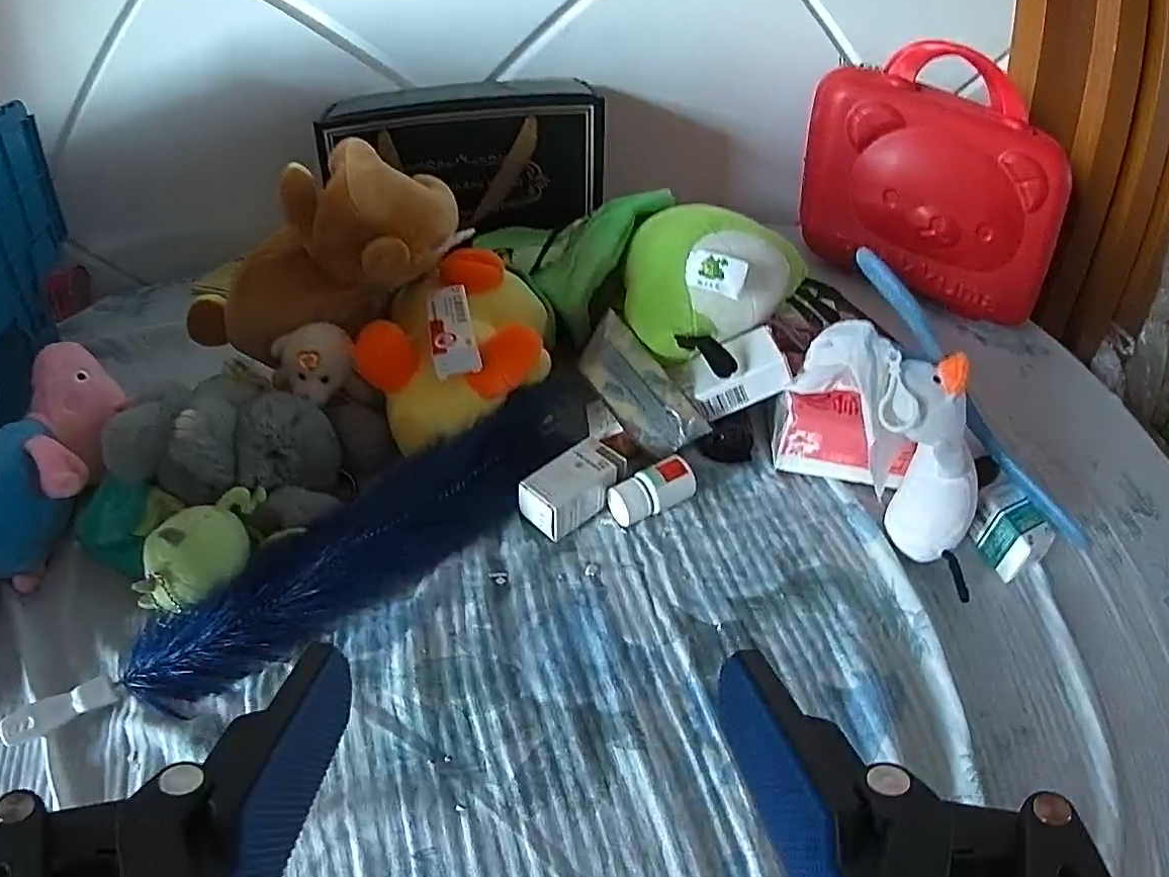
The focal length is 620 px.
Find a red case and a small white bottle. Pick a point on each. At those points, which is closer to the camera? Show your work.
Red case: pixel (948, 184), depth ≈ 45.4 cm
Small white bottle: pixel (661, 486), depth ≈ 36.6 cm
Comparison: 36.6 < 45.4
Closer to the camera: small white bottle
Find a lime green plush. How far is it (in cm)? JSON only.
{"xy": [661, 308], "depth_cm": 37.7}
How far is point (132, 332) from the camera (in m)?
0.559
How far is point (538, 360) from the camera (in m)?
0.372
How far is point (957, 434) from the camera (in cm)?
29.0
